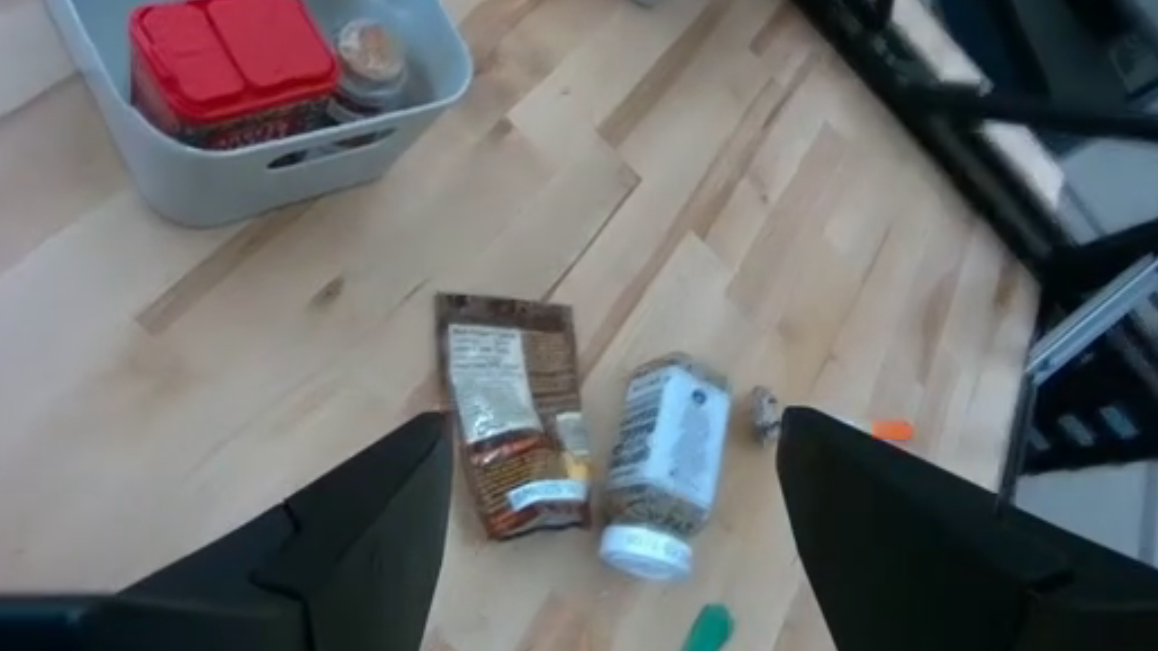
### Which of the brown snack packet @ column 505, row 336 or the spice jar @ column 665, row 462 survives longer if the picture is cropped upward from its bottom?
the brown snack packet

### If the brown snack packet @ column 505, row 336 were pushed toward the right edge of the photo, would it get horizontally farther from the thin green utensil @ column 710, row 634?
no

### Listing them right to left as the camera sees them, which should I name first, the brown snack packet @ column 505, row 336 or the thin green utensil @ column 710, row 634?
the thin green utensil

